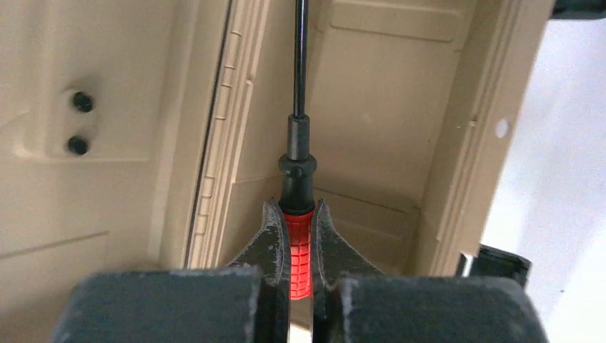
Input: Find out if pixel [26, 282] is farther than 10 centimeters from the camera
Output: Yes.
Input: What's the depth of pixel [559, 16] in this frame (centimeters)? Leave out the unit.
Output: 23.8
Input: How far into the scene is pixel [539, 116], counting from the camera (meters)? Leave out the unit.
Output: 0.365
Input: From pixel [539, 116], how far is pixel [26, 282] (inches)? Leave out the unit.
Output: 20.2
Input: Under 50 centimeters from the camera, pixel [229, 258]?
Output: Yes.
